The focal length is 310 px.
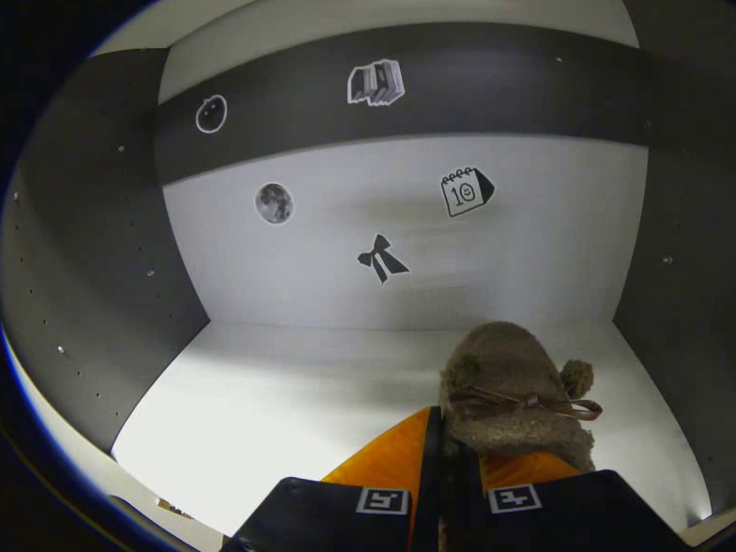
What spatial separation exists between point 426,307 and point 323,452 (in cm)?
18.2

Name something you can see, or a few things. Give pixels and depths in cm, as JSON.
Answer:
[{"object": "brown fuzzy slipper", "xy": [511, 388], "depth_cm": 10.8}, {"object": "back panel", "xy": [412, 237], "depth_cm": 25.7}]

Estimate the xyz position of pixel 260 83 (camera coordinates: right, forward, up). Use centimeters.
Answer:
(-11.5, 21.1, 19.5)

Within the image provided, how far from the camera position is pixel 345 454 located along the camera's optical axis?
18.3 cm

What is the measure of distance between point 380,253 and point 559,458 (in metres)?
0.23

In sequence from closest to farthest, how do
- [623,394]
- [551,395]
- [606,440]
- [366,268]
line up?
[551,395] → [606,440] → [623,394] → [366,268]

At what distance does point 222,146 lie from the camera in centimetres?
25.2

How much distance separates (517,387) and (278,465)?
7.30 inches

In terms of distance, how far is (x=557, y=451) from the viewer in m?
0.07

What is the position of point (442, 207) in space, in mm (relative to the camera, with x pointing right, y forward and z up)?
(60, 237, 64)

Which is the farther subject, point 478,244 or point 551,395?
point 478,244

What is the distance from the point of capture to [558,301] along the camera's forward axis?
0.828 ft

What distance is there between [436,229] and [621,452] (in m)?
0.26

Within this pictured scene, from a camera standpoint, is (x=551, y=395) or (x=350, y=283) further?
(x=350, y=283)

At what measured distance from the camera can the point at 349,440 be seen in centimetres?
19.5

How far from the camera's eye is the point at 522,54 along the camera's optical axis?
15.0 cm

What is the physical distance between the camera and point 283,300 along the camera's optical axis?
0.33 metres

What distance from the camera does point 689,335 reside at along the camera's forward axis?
114mm
